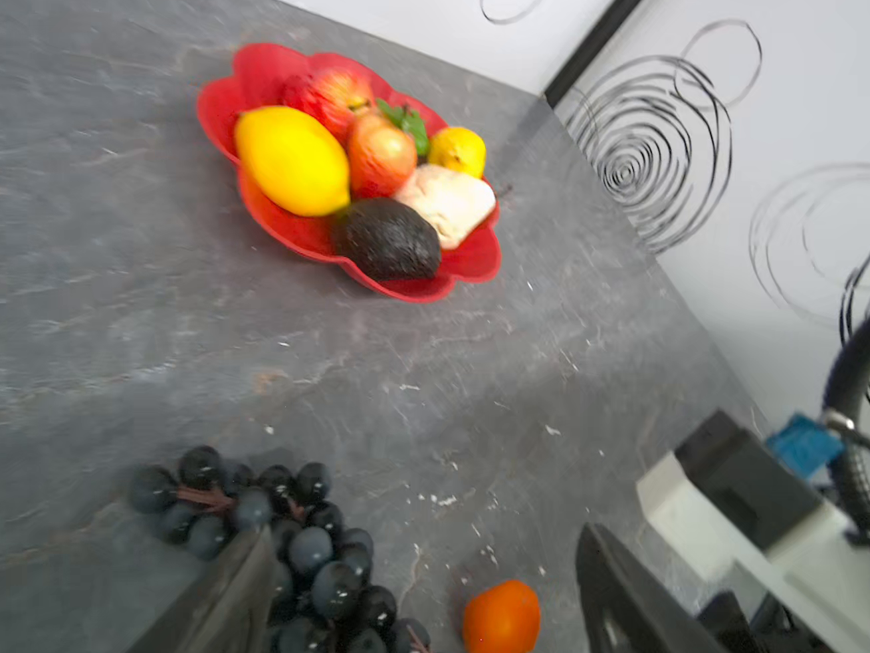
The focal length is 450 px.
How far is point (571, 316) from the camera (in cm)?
48.1
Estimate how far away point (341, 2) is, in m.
0.593
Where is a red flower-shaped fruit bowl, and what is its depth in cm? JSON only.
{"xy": [265, 64], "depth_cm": 35.7}
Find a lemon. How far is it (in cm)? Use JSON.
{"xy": [292, 153], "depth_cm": 30.4}
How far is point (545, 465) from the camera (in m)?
0.346
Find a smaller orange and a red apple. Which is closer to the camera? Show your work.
Smaller orange: at (504, 613), depth: about 22.8 cm
Red apple: at (331, 95), depth: about 33.7 cm
Depths: 22.8 < 33.7
Answer: smaller orange
